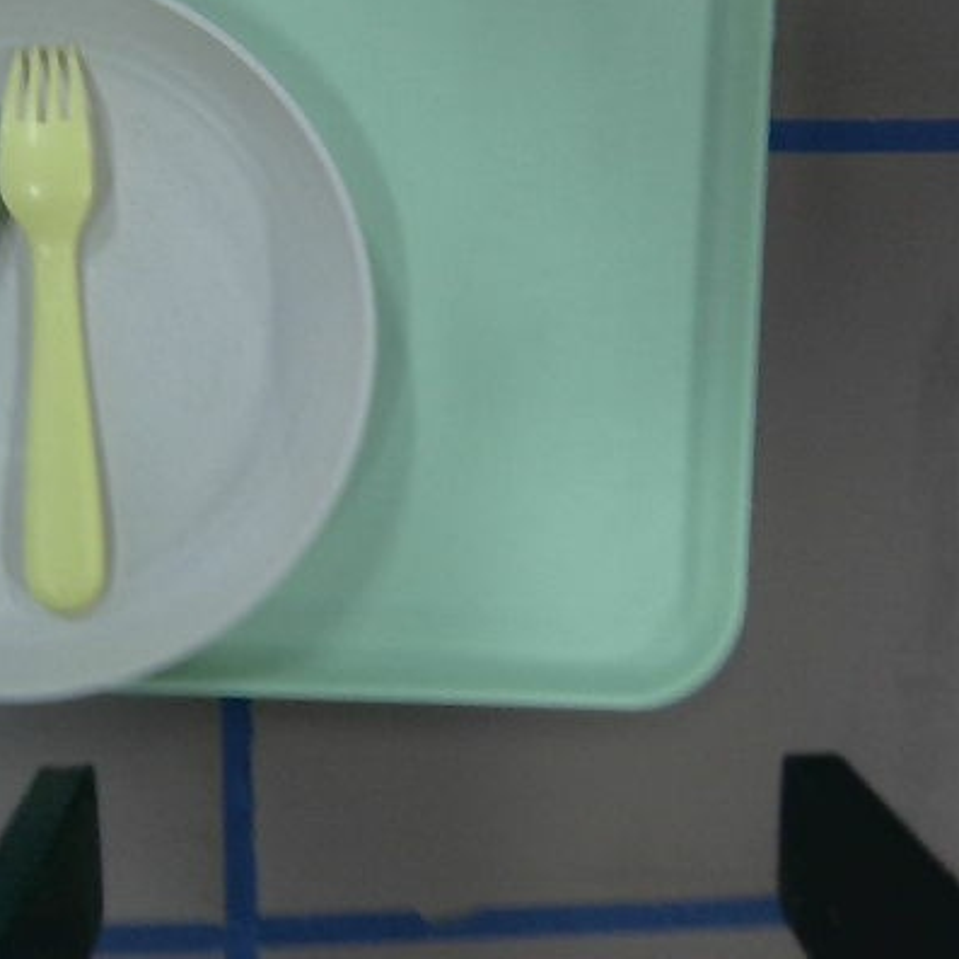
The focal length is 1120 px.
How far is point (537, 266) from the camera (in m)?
0.34
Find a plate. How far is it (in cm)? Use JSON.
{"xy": [223, 264], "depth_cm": 33.1}
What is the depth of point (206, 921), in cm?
34.1
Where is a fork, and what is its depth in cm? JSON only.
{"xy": [44, 114], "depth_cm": 32.5}
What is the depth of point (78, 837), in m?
0.14
